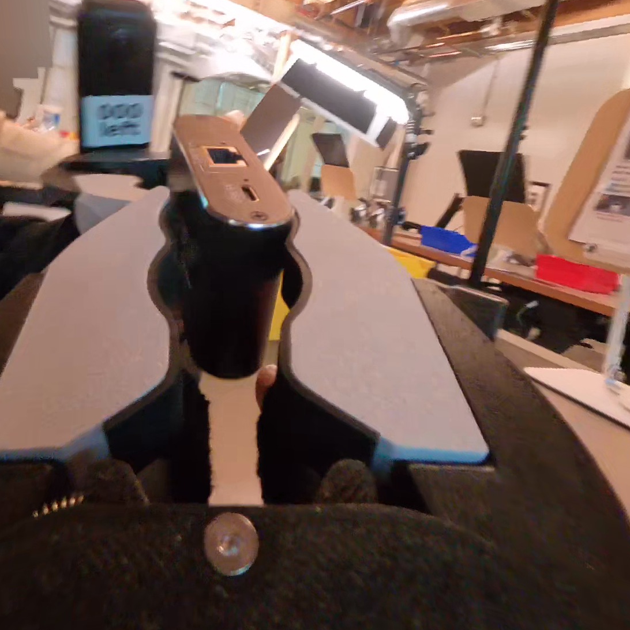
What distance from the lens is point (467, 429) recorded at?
0.248 ft

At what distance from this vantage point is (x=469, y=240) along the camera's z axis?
2.380m

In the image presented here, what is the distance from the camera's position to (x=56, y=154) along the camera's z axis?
763 millimetres

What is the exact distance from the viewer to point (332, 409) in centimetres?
7.4

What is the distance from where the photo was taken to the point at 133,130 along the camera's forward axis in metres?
0.243

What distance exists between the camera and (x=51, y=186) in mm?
171

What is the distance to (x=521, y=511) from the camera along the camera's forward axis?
0.224 feet

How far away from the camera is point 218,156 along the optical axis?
128 mm

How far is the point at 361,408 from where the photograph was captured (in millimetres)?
75
